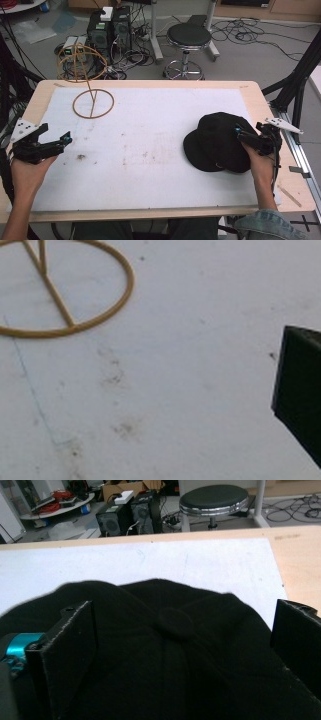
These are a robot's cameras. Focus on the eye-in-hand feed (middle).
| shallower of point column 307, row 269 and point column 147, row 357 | point column 147, row 357 |
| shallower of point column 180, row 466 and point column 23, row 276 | point column 180, row 466 |
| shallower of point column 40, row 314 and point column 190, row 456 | point column 190, row 456 |
